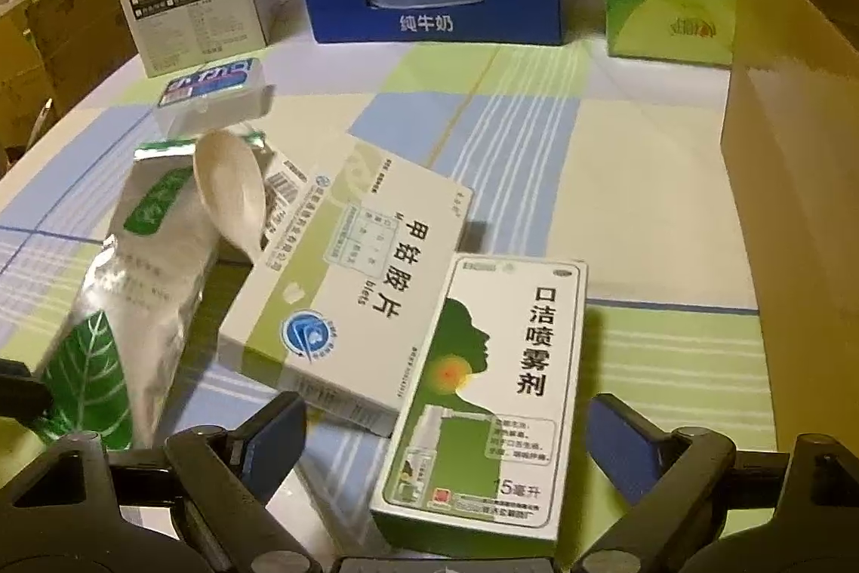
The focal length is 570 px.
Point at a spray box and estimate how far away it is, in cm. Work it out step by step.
Location: (493, 393)
Endpoints: (417, 380), (573, 405)
Size in the image = sqrt((573 - 417)^2 + (405 - 380)^2) = 158 px
True size: about 5.3 cm
Depth = focal length * true size / size in the image = 570 * 5.3 / 158 = 19.1 cm
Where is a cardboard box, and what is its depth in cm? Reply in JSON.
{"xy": [846, 273], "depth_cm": 13.1}
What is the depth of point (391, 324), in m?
0.21
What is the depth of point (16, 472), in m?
0.20
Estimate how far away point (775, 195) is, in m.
0.20
